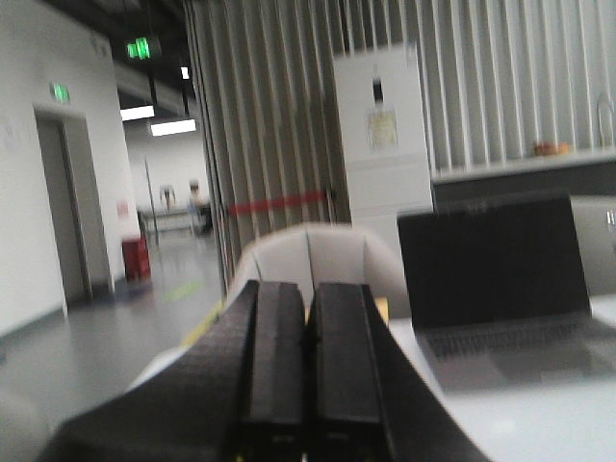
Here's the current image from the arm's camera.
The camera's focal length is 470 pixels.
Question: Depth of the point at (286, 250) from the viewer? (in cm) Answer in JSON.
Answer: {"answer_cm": 121.8}

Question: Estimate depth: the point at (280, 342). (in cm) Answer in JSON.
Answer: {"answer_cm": 9.2}

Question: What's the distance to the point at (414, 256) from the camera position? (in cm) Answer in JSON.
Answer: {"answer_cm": 82.9}

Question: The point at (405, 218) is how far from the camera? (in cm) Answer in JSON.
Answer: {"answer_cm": 83.5}

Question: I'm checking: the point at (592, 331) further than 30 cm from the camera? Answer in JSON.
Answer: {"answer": true}

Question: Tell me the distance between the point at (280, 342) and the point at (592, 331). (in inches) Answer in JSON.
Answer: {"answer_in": 30.9}

